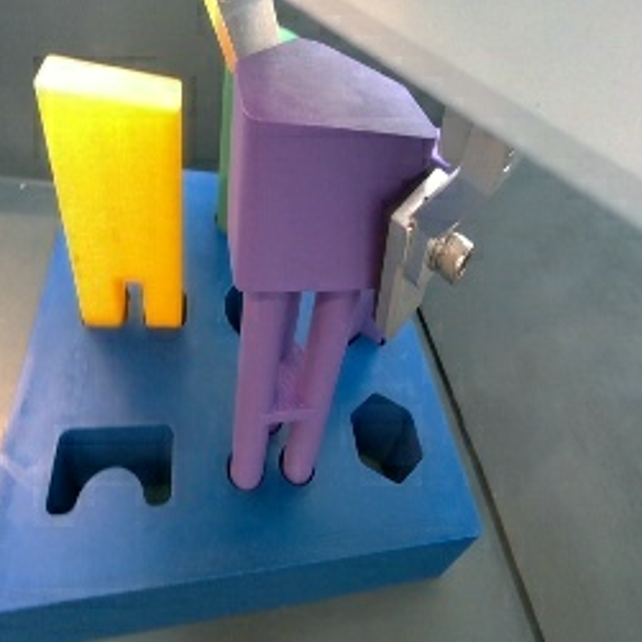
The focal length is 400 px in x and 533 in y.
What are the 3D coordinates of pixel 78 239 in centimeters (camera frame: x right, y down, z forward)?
(-11.6, -2.9, 18.6)

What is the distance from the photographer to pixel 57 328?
0.211 m

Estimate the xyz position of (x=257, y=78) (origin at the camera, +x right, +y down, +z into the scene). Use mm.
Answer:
(-20, -56, 121)

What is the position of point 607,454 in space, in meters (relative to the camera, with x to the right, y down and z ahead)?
(0.176, 0.061, 0.247)

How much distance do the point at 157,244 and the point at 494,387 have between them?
0.245m

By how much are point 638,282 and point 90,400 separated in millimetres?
339

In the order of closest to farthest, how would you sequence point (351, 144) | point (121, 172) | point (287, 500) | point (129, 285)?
1. point (351, 144)
2. point (121, 172)
3. point (287, 500)
4. point (129, 285)

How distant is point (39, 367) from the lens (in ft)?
0.646

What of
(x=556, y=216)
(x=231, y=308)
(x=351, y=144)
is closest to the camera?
(x=351, y=144)

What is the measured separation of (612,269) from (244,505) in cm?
27.4

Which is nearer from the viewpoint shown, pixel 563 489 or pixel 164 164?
pixel 164 164

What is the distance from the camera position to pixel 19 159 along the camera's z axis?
1.070ft

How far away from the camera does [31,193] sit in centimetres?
32.7

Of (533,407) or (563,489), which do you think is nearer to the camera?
(563,489)

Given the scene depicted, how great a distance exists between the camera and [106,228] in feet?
0.611

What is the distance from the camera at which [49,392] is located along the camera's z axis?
0.191 m

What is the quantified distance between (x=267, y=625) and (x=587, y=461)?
8.15 inches

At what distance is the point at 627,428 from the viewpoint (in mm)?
245

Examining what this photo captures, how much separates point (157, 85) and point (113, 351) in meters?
0.108

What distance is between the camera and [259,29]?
0.135 meters

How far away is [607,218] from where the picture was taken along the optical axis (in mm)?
296

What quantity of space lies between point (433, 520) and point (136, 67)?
333 mm

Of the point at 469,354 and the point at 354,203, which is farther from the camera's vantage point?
the point at 469,354
